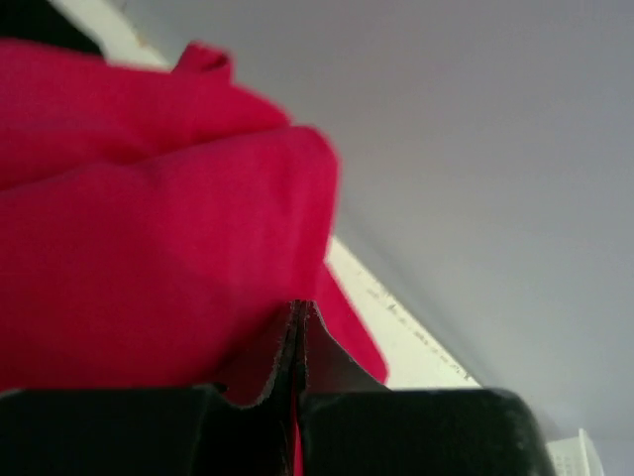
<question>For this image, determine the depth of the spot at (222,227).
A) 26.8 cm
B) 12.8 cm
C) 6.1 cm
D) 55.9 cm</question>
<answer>B</answer>
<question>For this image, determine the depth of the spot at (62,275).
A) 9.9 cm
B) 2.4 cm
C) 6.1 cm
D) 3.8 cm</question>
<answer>A</answer>
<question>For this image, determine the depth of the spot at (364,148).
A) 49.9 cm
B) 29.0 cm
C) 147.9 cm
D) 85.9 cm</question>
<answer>B</answer>
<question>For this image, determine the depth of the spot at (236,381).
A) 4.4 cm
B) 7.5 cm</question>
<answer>B</answer>
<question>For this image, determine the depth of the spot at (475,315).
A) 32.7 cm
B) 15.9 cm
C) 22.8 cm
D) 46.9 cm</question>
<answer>D</answer>
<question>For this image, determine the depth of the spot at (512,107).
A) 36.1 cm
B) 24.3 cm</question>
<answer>B</answer>
